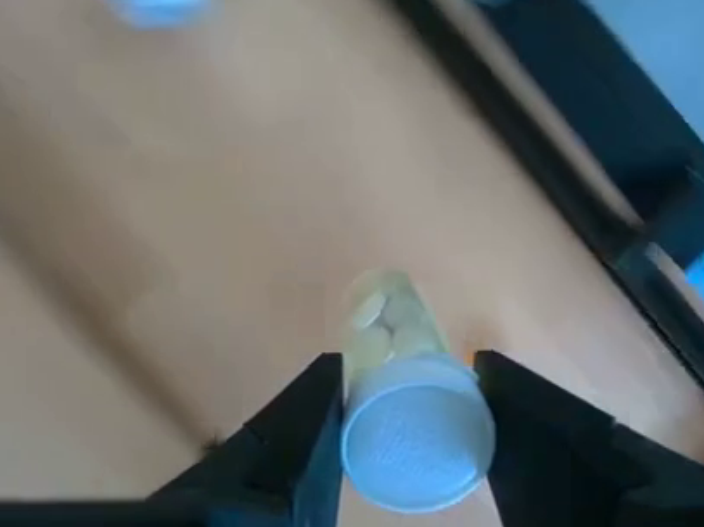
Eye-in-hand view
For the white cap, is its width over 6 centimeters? no
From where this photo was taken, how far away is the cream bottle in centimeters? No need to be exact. 12
